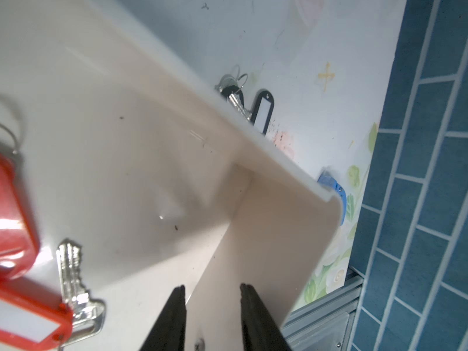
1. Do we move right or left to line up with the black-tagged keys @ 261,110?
right
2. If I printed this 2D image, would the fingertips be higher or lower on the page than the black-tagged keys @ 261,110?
lower
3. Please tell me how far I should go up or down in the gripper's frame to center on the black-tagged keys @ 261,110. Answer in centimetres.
6.0 centimetres up
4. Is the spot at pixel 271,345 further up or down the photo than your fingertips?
down
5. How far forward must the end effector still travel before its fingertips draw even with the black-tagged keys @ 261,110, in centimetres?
roughly 13.8 centimetres
